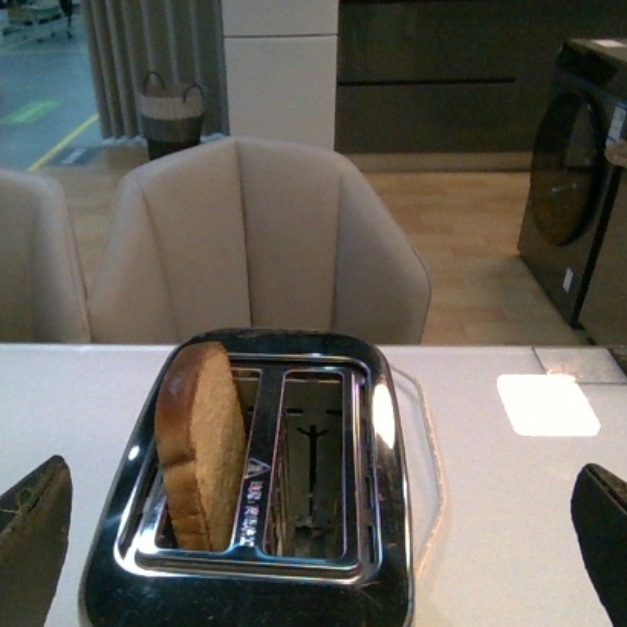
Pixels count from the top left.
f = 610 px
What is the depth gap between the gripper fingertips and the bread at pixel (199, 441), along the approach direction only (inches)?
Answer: About 6.2 in.
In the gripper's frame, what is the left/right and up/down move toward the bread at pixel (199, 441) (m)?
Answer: Left by 0.043 m, down by 0.118 m.
